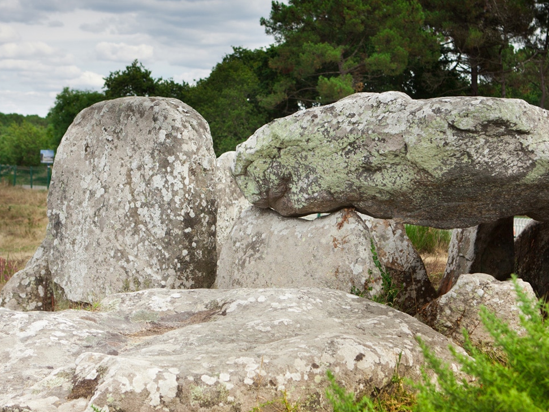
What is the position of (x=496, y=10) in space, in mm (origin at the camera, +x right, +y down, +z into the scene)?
(8676, -7636, 24204)

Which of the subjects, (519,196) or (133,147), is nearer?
(519,196)

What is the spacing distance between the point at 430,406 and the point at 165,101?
599cm

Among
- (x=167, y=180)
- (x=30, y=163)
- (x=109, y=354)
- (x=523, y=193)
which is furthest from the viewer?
(x=30, y=163)

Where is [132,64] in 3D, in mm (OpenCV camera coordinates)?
(-8555, -8545, 39018)

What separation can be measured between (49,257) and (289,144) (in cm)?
343

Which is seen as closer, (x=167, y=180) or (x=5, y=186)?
(x=167, y=180)

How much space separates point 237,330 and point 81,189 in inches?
160

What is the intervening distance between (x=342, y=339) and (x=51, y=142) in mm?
59825

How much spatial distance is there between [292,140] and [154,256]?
211cm

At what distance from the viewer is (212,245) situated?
24.3 feet

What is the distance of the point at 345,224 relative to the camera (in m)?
6.09

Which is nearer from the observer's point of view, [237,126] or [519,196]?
[519,196]

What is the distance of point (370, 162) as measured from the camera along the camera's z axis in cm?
582

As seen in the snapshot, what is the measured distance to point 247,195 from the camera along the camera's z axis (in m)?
6.84

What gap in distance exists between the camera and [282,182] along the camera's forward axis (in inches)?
258

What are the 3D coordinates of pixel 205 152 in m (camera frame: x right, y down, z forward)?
(-0.79, -0.62, 7.43)

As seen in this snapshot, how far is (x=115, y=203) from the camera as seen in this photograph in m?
7.31

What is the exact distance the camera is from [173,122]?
24.0ft

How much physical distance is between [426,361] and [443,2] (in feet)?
79.7

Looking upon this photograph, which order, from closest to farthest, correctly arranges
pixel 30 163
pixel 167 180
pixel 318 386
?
pixel 318 386
pixel 167 180
pixel 30 163

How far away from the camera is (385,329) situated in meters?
4.19

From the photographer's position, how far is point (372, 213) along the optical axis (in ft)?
20.8
